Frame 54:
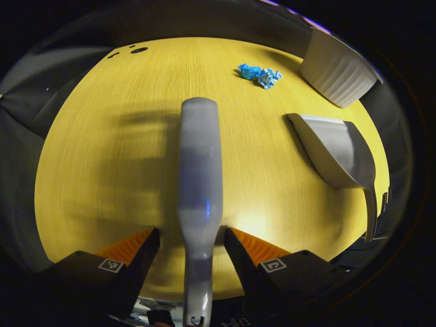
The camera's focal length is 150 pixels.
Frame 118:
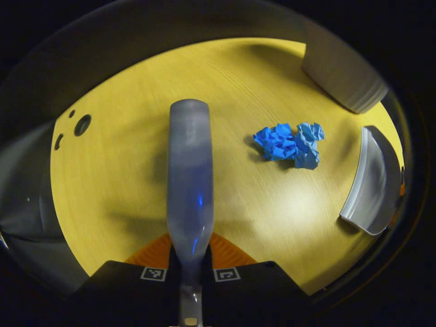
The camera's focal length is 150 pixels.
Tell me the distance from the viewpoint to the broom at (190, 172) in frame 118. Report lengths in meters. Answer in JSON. {"answer_m": 0.098}
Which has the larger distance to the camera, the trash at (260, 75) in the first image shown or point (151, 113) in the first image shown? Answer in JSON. {"answer": "trash at (260, 75) in the first image shown"}
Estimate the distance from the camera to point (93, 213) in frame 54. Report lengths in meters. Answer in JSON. {"answer_m": 0.108}
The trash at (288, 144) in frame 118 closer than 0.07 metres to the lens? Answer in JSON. {"answer": false}
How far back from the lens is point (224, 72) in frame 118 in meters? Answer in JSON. {"answer_m": 0.197}
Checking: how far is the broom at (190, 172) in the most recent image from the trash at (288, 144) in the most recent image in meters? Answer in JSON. {"answer_m": 0.102}
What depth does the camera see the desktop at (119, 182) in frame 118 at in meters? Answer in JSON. {"answer_m": 0.148}
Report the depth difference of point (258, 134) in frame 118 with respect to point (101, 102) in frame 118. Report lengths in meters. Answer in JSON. {"answer_m": -0.042}
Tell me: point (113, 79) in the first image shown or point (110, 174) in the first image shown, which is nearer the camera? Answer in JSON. {"answer": "point (110, 174) in the first image shown"}
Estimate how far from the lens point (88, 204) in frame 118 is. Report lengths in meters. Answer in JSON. {"answer_m": 0.136}
